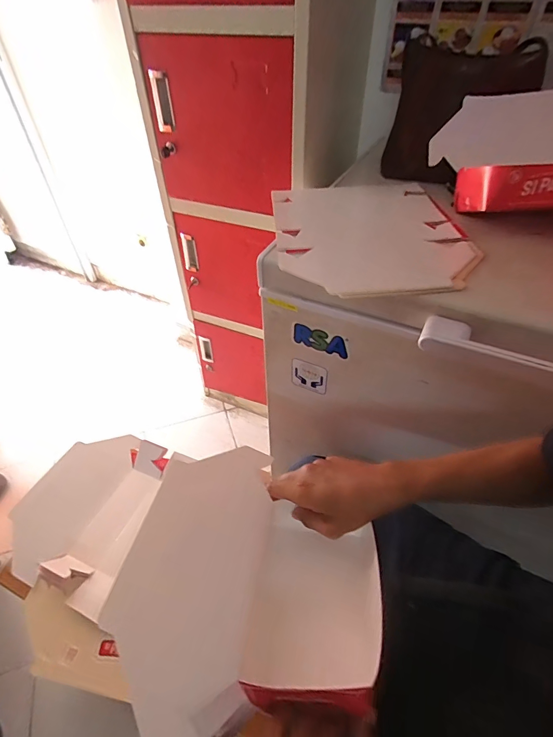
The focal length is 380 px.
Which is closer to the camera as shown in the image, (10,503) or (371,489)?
(371,489)

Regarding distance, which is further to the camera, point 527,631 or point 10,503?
point 10,503

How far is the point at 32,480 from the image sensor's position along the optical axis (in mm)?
1163

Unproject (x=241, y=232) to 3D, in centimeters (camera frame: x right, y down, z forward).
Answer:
(-8.0, -31.7, 88.9)

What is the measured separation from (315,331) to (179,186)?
1.715ft

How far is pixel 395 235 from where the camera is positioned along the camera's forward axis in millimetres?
609

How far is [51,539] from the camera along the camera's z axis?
1.978 feet

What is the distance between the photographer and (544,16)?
0.676 meters

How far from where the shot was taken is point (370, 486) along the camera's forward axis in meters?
0.407

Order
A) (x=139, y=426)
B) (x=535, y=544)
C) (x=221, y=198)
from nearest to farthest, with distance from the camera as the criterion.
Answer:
(x=535, y=544)
(x=221, y=198)
(x=139, y=426)

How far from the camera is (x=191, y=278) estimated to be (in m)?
1.027

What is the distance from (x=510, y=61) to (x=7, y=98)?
5.294 ft

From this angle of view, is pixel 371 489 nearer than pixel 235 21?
Yes

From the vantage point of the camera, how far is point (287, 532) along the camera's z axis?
18.84 inches

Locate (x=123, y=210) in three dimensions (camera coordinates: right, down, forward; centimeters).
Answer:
(-61.2, -63.5, 153.3)

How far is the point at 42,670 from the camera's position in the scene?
50.3 centimetres

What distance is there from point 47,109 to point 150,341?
89.7 cm

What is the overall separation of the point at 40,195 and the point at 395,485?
1821 mm

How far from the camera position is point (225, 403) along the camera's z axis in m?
1.368

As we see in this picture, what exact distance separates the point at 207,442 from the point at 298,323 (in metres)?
0.756

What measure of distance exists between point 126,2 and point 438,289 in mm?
750

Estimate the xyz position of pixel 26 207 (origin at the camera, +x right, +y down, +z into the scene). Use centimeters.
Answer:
(-106.1, -68.3, 162.4)

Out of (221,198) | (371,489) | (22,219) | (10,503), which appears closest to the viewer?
(371,489)
